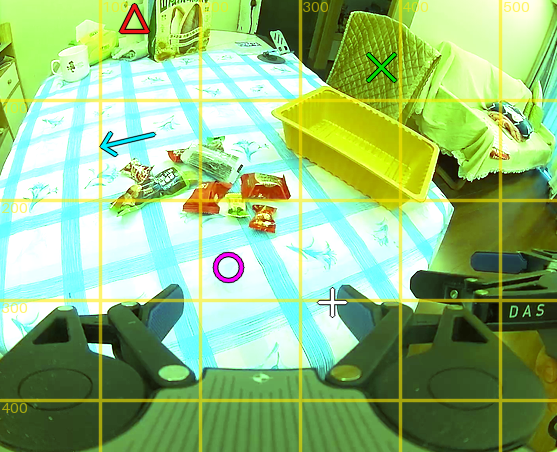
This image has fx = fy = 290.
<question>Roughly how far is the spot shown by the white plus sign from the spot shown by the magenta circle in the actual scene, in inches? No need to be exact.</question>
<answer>Approx. 5 in.</answer>
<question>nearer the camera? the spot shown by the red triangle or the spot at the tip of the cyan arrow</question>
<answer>The spot at the tip of the cyan arrow.</answer>
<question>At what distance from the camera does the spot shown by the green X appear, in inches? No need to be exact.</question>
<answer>Approx. 38 in.</answer>
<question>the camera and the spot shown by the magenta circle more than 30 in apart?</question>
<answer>No.</answer>
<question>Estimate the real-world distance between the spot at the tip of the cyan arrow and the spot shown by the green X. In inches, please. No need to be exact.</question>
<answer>Approx. 40 in.</answer>
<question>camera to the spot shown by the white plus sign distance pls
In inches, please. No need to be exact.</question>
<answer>Approx. 13 in.</answer>
